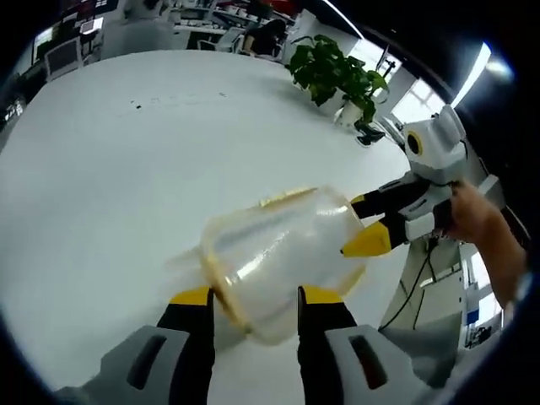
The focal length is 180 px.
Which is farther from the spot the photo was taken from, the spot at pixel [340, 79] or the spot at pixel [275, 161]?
spot at pixel [340, 79]
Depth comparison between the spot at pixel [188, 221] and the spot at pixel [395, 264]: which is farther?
spot at pixel [395, 264]
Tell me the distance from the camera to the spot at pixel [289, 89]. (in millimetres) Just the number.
575
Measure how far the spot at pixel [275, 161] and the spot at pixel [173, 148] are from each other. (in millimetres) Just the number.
171
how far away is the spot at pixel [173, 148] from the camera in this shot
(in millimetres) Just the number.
235
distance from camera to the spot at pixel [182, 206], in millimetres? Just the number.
197
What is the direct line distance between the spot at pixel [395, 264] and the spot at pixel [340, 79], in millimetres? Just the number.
566
